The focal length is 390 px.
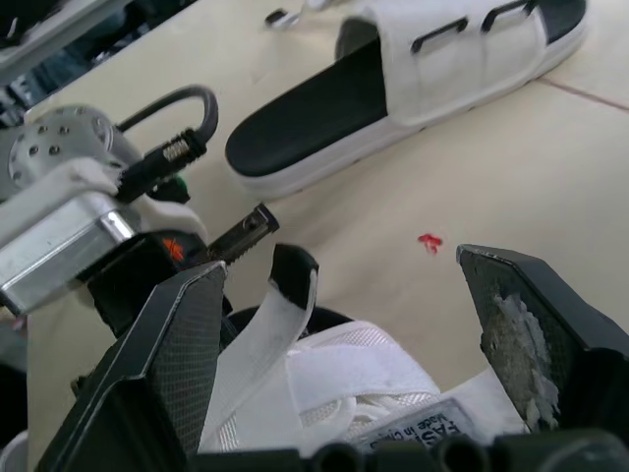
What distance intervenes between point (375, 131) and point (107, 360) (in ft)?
0.725

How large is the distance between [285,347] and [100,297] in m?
0.083

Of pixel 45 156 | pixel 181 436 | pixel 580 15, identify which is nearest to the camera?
pixel 181 436

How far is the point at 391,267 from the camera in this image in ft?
0.687

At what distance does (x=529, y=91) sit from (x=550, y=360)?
0.242 metres

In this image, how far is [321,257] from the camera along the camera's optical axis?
23.1cm

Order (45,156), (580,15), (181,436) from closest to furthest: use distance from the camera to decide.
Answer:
1. (181,436)
2. (45,156)
3. (580,15)

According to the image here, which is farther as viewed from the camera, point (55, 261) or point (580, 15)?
point (580, 15)

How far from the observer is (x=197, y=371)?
78mm

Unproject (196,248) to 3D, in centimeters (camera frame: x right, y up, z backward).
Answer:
(-5.5, -0.4, -17.9)

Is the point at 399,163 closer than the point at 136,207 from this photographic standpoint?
No

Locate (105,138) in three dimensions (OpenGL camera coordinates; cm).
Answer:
(-10.0, 4.8, -18.2)

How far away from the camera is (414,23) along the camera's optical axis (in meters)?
0.222

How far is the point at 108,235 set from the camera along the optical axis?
4.48 inches

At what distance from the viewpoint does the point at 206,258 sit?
0.167 metres

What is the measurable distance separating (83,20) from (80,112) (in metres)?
1.057

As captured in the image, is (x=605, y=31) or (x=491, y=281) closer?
(x=491, y=281)

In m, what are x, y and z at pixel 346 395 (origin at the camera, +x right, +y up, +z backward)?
(0.010, -0.050, -0.122)

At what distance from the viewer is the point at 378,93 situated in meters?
0.255

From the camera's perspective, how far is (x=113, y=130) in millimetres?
187

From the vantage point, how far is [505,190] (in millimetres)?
214

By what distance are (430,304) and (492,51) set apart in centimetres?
16.1

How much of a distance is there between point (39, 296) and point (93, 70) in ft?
1.948
